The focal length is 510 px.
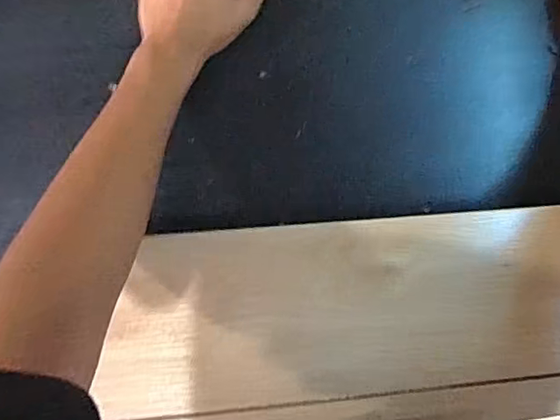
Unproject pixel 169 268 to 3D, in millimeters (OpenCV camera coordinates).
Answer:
(-86, 47, 440)

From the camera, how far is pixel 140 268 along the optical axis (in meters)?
0.44

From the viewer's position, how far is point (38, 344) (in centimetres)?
33.4

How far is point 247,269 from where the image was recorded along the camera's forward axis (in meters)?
0.44

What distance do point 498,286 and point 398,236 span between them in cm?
10.4

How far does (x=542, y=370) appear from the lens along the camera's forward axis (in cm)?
43.3

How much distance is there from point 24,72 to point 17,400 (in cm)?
30.8

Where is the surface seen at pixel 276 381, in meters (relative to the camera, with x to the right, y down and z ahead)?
(0.000, 0.148, 0.457)

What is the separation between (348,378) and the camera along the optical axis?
448 millimetres

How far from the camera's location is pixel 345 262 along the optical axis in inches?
17.05

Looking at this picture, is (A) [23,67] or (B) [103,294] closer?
(B) [103,294]

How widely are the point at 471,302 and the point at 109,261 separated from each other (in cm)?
29.4

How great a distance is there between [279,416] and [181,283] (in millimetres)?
148

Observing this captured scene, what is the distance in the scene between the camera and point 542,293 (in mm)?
433

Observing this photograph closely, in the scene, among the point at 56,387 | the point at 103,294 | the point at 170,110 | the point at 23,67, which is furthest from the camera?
the point at 23,67

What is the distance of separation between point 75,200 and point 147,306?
114 mm

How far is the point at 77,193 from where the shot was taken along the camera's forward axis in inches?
14.75

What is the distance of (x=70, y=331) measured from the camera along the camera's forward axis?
350 millimetres

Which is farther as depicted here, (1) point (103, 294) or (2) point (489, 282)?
(2) point (489, 282)

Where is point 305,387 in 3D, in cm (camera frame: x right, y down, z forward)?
(2.5, 15.5, 45.6)

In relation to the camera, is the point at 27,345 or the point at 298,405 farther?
the point at 298,405

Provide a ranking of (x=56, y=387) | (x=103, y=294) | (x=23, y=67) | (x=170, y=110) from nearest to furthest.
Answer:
(x=56, y=387), (x=103, y=294), (x=170, y=110), (x=23, y=67)

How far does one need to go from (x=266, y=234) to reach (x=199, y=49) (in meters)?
0.17
